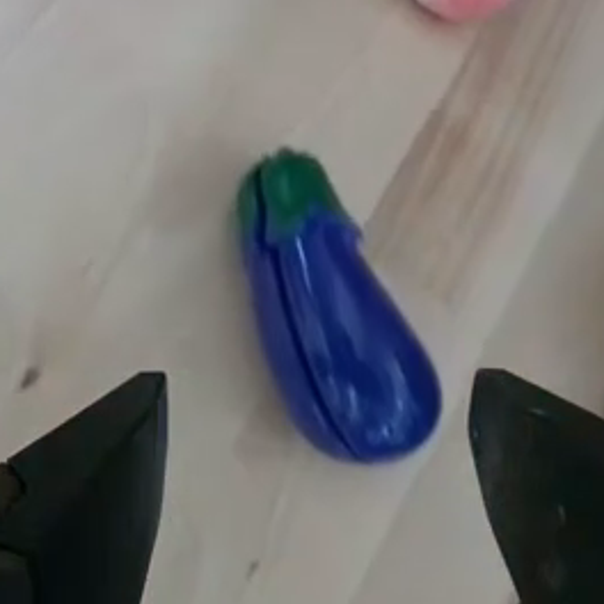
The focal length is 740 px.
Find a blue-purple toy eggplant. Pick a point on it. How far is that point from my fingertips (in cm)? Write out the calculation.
Where the fingertips would meet: at (302, 403), depth ≈ 11.0 cm
Blue-purple toy eggplant: at (351, 364), depth ≈ 15.6 cm
Forward = object depth - fingertip depth = 15.6 - 11.0 = 4.6 cm
Right of the fingertips ≈ 1.5 cm
Down from the fingertips ≈ 0.0 cm
Straight-line distance = sqrt(forward^2 + right^2 + down^2) = sqrt(4.6^2 + 1.5^2 + 0.0^2) = 4.8 cm
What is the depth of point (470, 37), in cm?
20.4
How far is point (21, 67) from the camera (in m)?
0.166
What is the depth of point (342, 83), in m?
0.191
